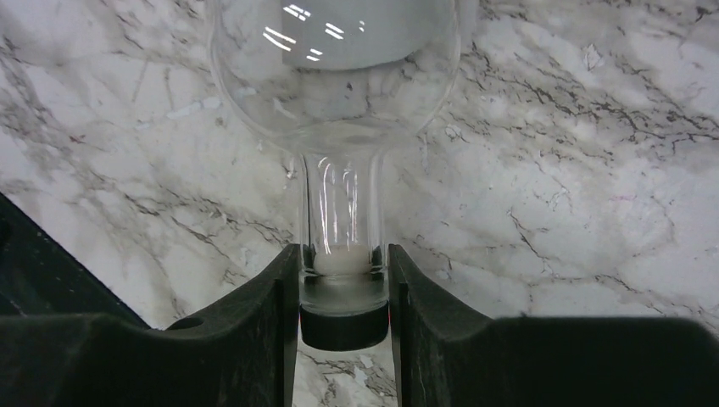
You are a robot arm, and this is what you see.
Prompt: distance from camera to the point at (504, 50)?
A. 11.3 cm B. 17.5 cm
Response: B. 17.5 cm

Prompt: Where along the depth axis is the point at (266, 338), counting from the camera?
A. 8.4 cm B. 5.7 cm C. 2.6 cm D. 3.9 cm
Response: A. 8.4 cm

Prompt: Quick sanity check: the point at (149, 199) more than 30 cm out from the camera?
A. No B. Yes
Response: A. No

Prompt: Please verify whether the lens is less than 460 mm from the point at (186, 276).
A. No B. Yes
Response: B. Yes

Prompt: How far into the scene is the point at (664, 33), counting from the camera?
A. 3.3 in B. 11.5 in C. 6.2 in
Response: C. 6.2 in

